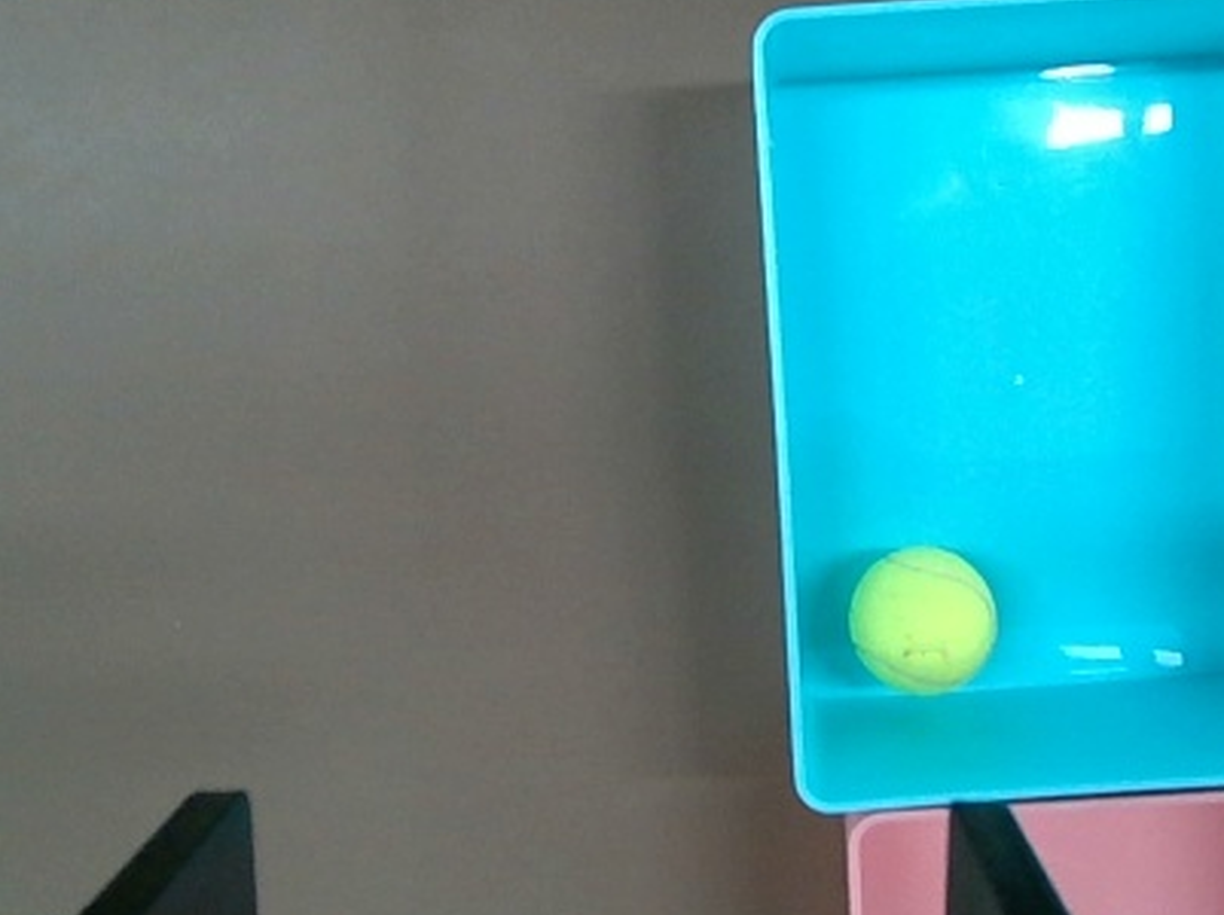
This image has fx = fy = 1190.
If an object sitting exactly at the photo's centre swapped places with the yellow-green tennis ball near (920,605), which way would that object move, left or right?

right

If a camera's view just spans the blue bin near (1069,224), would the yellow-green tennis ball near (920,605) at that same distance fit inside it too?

yes

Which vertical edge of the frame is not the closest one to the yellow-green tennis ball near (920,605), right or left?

left

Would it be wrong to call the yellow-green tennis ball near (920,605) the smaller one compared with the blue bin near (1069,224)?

no

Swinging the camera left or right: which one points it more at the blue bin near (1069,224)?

right

